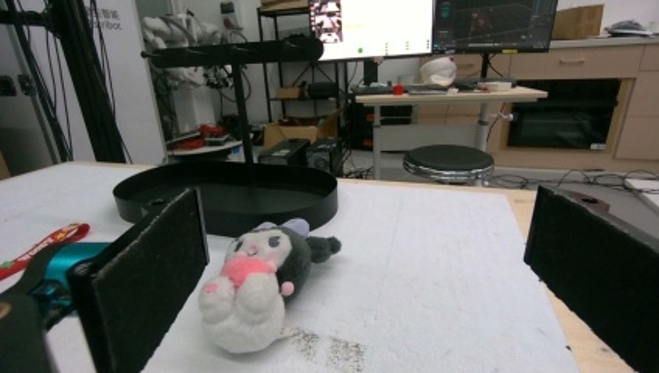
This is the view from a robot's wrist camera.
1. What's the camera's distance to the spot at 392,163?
about 257.0 cm
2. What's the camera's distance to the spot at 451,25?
about 168.5 cm
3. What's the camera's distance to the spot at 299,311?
about 24.8 cm
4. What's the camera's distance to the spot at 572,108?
about 224.7 cm
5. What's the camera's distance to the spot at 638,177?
about 209.0 cm
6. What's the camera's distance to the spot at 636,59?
about 201.6 cm
